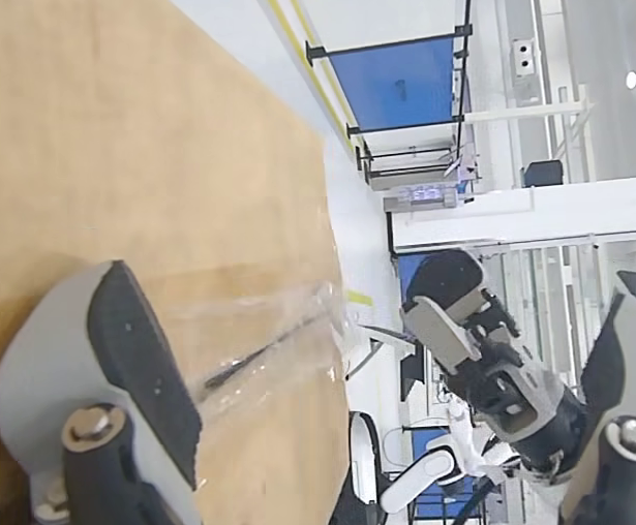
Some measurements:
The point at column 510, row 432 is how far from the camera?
0.30 meters
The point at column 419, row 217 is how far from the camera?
7.10 meters
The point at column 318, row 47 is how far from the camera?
3.58 meters
